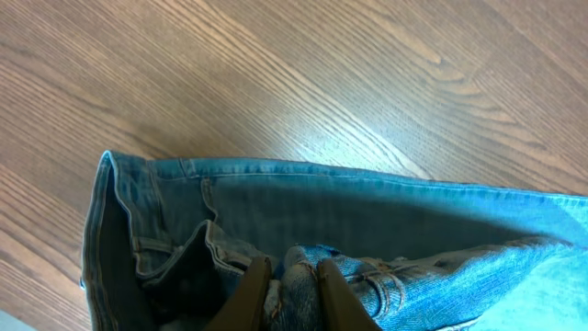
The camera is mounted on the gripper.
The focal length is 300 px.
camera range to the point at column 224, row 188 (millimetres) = 329
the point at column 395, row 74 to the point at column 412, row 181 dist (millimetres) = 133
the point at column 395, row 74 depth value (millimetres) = 364
